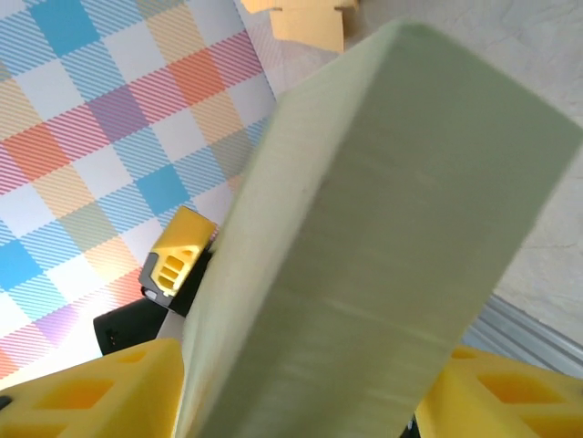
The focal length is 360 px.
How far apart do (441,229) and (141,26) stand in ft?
2.590

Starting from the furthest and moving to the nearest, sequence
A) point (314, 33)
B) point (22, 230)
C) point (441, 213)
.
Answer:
point (22, 230), point (314, 33), point (441, 213)

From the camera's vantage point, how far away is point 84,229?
75.2cm

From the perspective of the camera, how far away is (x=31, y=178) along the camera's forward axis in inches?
27.64

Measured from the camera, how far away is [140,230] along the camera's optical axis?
0.782 m

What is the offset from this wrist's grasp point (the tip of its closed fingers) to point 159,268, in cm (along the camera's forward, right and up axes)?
(12.6, -8.0, 0.5)

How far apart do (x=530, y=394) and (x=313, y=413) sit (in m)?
0.041

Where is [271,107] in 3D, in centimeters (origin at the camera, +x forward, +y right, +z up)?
(79.0, -3.4, 24.9)

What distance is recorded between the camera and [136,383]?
69 mm

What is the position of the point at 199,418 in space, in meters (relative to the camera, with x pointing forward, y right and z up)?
(0.069, -0.017, -0.038)

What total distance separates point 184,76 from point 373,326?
0.765m

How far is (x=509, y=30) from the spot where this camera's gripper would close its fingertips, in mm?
195

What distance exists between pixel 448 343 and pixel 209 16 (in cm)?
79.3

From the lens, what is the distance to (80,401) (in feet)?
0.237

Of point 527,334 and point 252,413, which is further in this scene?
point 527,334

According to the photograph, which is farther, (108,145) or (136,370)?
(108,145)

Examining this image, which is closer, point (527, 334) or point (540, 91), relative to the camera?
point (540, 91)

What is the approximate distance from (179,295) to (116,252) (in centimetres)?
61.4

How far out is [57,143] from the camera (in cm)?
69.8

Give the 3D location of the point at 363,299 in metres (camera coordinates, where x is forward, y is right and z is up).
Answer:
(0.063, 0.013, -0.014)

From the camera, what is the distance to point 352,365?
0.066 m

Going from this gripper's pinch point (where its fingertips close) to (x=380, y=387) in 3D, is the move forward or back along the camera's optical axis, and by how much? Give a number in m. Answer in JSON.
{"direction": "back", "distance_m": 0.024}

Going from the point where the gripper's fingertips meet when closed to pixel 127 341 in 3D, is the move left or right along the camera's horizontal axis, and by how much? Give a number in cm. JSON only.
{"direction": "left", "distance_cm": 13.3}

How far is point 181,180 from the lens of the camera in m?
0.776

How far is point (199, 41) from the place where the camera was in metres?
0.716

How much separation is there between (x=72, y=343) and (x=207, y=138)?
562 millimetres

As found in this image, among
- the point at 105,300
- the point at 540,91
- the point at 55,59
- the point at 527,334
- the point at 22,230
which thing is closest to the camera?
the point at 540,91
